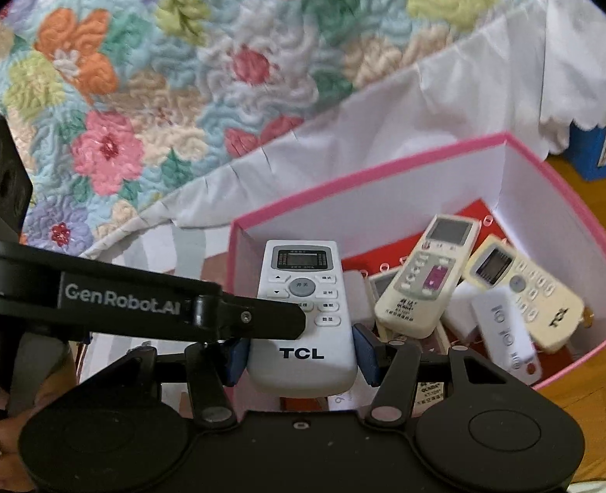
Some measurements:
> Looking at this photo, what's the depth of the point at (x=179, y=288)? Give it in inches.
Roughly 3.1 in.
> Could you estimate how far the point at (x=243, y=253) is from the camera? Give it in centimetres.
The camera is 25.5 cm from the point at (x=243, y=253).
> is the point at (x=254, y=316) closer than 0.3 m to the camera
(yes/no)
Yes.
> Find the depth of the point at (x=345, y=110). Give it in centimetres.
29.4 cm or so.
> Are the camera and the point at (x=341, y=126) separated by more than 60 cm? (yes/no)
No.
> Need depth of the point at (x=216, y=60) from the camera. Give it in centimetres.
I'd estimate 23.5 cm.
